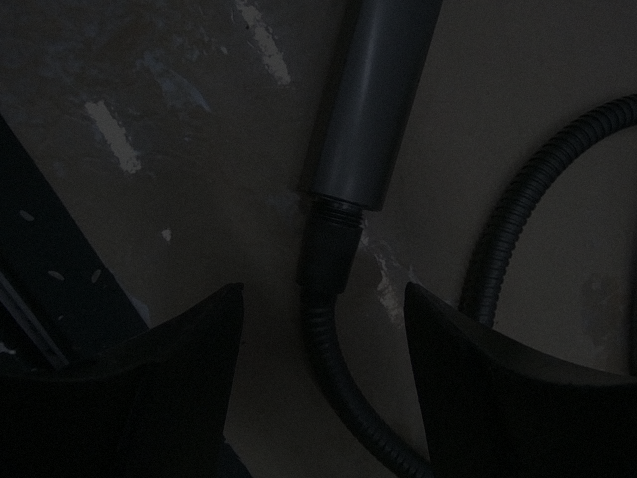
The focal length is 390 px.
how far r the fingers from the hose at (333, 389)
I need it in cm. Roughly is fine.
4 cm
